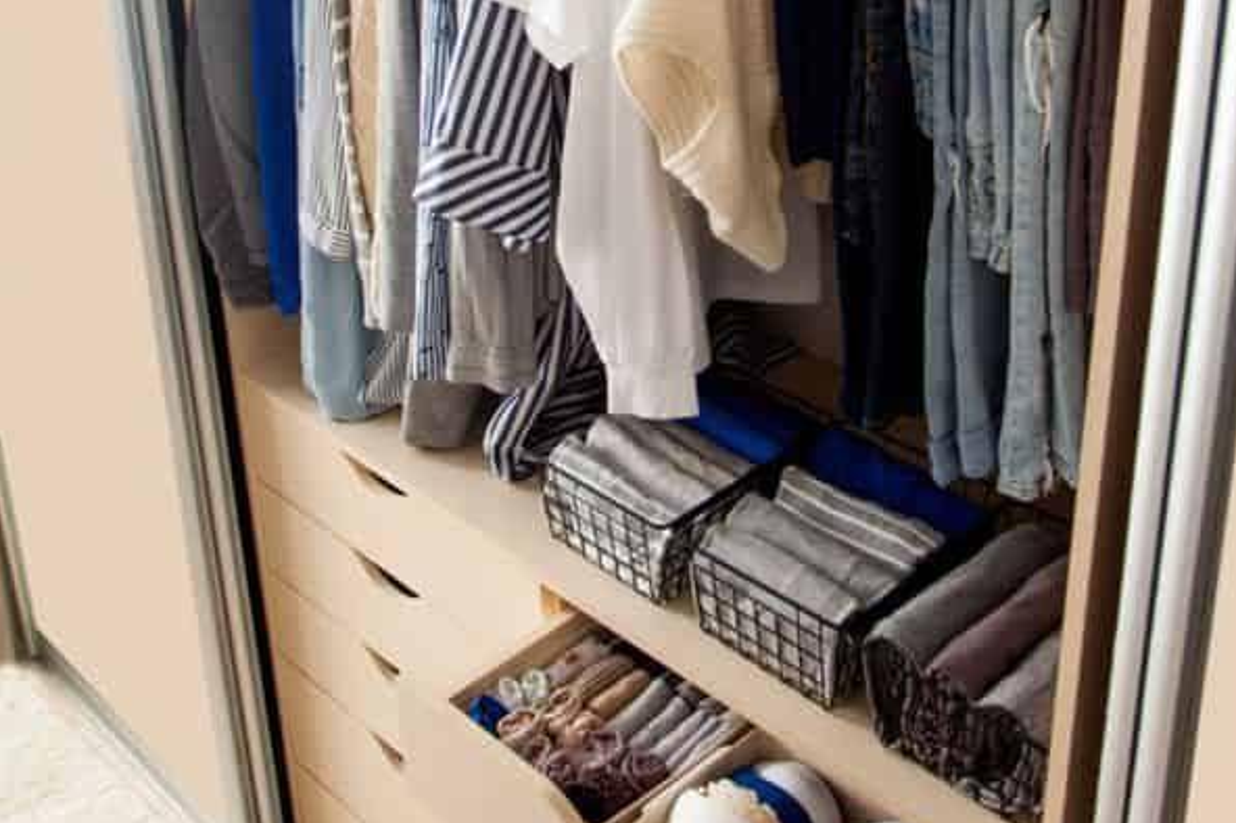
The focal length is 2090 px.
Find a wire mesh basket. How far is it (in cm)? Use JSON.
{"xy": [637, 533], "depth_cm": 258.4}
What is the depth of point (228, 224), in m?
3.045
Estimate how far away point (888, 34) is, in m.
2.275
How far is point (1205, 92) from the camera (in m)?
1.797
